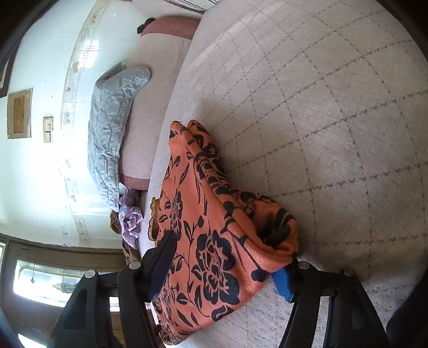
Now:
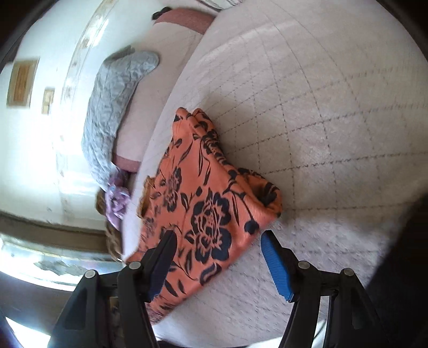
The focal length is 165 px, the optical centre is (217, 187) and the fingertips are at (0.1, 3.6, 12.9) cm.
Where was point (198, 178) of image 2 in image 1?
[199, 206]
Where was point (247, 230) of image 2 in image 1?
[255, 278]
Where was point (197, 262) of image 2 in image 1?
[206, 301]
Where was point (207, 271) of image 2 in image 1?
[218, 311]
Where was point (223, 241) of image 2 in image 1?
[229, 286]
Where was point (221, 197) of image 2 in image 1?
[220, 237]
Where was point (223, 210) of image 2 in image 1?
[224, 252]
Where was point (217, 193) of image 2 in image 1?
[215, 231]
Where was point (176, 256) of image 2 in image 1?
[186, 290]
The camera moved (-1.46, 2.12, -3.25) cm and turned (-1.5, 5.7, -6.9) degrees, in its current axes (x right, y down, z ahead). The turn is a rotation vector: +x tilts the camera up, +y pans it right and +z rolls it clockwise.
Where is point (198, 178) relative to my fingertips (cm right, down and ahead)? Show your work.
In image 1: (199, 206)
Lens distortion: small
Without the rotation = (199, 206) rotated by (1.5, -5.7, 6.9) degrees = (180, 199)
Disparity in y = 199 - 178 = 21 px
Pixels from centre = 199 - 187 = 12 px
Depth = (focal length · move down - pixels from centre · move ahead) / disparity = (165 · 2.12 - 12 · (-3.25)) / 21 = (349.8 - (-39)) / 21 = 388.8 / 21 = 18.5 cm
Right of the camera = (x - centre x) · depth / focal length = (198 - 217) · 18.5 / 165 = -2.1 cm
Down from the camera = (y - centre y) · depth / focal length = (178 - 187) · 18.5 / 165 = -1.0 cm
Offset = (right, down, depth) - fingertips = (-2.1, -1.0, 18.5) - (0.1, 3.6, 12.9) = (-2.2, -4.6, 5.6) cm
Between the fingers? no
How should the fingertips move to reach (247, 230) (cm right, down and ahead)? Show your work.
In image 1: (255, 278)
Lens distortion: too large to triangulate
Depth by eye ≈ 11.8 cm
Right of the camera = (x - centre x) · depth / focal length = (247 - 217) · 11.8 / 165 = 2.1 cm
Down from the camera = (y - centre y) · depth / focal length = (230 - 187) · 11.8 / 165 = 3.1 cm
Offset = (right, down, depth) - fingertips = (2.1, 3.1, 11.8) - (0.1, 3.6, 12.9) = (2.0, -0.5, -1.1) cm
Between the fingers? maybe
